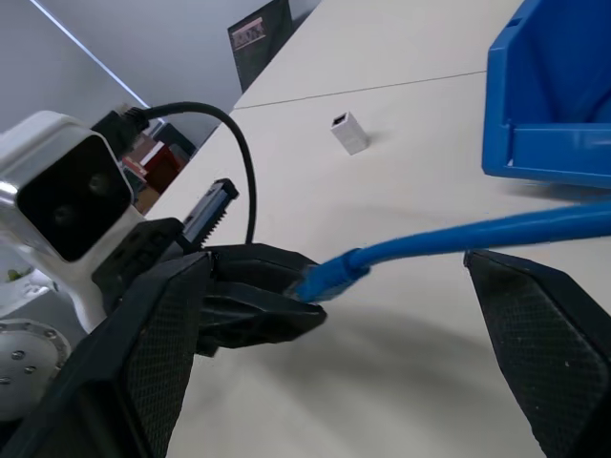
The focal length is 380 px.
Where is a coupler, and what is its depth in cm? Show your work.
Location: (348, 133)
Edges: (339, 141), (360, 126)
Span in the image = sqrt((360 - 339)^2 + (141 - 126)^2) = 26 px
Real span: about 2.3 cm
Distance from the camera = focal length * real span / span in the image = 380 * 2.3 / 26 = 33.6 cm
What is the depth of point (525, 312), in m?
0.08
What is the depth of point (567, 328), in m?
0.06
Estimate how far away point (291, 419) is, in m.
0.23
